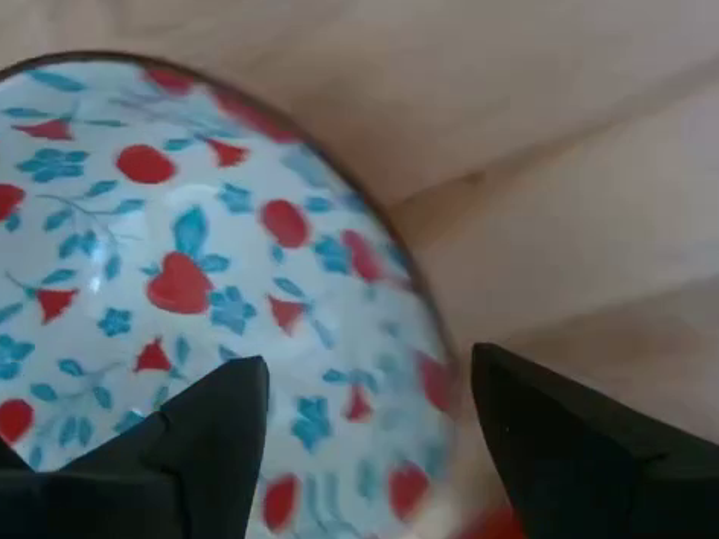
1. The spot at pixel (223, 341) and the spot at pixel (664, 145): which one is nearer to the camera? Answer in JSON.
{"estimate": "spot at pixel (664, 145)"}
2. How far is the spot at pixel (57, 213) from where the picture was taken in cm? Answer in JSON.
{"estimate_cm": 13.9}
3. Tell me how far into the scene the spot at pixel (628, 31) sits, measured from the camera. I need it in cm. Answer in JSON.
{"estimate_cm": 10.8}
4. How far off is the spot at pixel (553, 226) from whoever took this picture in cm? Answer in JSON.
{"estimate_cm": 12.9}
